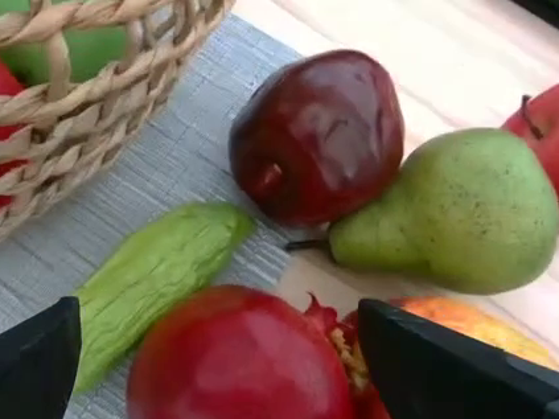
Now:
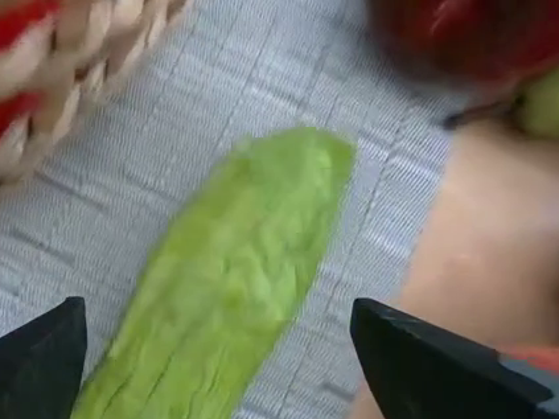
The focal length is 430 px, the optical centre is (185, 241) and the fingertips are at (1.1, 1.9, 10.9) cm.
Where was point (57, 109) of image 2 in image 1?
[24, 205]
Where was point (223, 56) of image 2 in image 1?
[148, 184]
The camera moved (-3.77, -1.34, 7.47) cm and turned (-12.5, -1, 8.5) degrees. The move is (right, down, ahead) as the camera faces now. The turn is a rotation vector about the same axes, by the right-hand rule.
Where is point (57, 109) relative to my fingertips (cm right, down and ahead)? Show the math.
Match in image 1: (24, 205)
Lens distortion: small
Without the rotation = (24, 205) rotated by (12.5, 1, -8.5) degrees = (16, 133)
Parallax in x = 16 - 57 = -41 px
Pixels from centre = 16 - 185 = -169 px
Depth = (focal length * move right - pixels from centre * move ahead) / parallax = (430 * (-3.77) - (-169) * 7.47) / (-41) = (-1621.1 - (-1262.43)) / (-41) = -358.67 / (-41) = 8.7 cm
Right of the camera = (x - centre x) * depth / focal length = (57 - 185) * 8.7 / 430 = -2.6 cm
Down from the camera = (y - centre y) * depth / focal length = (109 - 241) * 8.7 / 430 = -2.7 cm
Offset = (right, down, depth) - fingertips = (-2.6, -2.7, 8.7) - (1.1, 1.9, 10.9) = (-3.7, -4.6, -2.2) cm
Between the fingers? no
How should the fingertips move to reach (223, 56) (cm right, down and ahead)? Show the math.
Match in image 1: (148, 184)
Lens distortion: small
Without the rotation = (148, 184) rotated by (12.5, 1, -8.5) degrees = (138, 91)
Parallax in x = 138 - 223 = -85 px
Pixels from centre = 138 - 185 = -47 px
Depth = (focal length * move right - pixels from centre * move ahead) / parallax = (430 * (-3.77) - (-47) * 7.47) / (-85) = (-1621.1 - (-351.09)) / (-85) = -1270.01 / (-85) = 14.9 cm
Right of the camera = (x - centre x) * depth / focal length = (223 - 185) * 14.9 / 430 = 1.3 cm
Down from the camera = (y - centre y) * depth / focal length = (56 - 241) * 14.9 / 430 = -6.4 cm
Offset = (right, down, depth) - fingertips = (1.3, -6.4, 14.9) - (1.1, 1.9, 10.9) = (0.2, -8.3, 4.0) cm
Between the fingers? no
